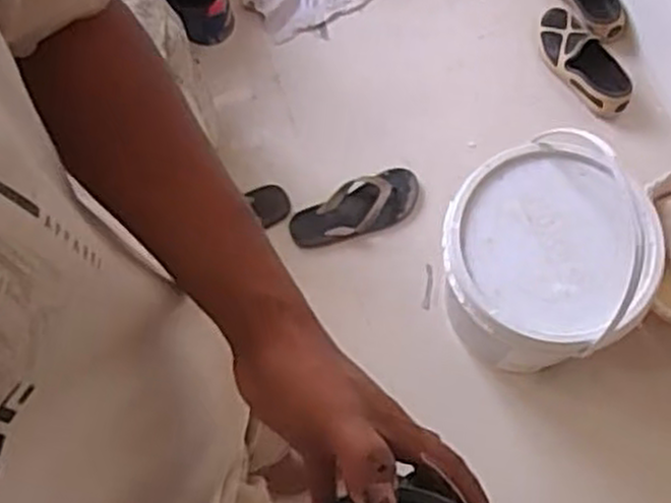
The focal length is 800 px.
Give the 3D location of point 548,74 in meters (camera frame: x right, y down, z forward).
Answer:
(0.421, -0.349, 1.545)

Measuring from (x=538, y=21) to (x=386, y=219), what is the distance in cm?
51.9

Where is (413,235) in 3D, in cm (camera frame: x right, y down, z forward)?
(14.4, -3.0, 146.4)

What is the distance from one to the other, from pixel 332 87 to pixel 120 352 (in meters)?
1.297

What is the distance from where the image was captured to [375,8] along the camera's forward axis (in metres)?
1.646

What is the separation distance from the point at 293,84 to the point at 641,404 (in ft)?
2.973

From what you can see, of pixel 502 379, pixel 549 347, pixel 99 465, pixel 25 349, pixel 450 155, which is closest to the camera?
pixel 25 349

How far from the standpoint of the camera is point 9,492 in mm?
313

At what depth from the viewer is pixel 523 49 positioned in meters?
1.572

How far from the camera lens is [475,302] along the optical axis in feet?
3.604

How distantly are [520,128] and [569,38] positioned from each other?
208 millimetres

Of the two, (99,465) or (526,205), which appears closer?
(99,465)

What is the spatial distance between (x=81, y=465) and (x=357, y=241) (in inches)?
45.06

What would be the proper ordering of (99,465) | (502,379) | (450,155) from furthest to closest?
(450,155) > (502,379) > (99,465)

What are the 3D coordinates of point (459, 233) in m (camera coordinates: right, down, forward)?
(0.176, -0.026, 1.126)

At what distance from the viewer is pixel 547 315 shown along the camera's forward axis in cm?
108.3

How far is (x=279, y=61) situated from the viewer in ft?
5.372

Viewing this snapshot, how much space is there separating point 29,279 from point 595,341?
915 millimetres

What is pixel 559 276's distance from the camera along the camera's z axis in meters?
1.127

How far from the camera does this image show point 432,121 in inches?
61.96

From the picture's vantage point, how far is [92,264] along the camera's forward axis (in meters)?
0.332

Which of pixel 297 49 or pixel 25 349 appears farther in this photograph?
pixel 297 49
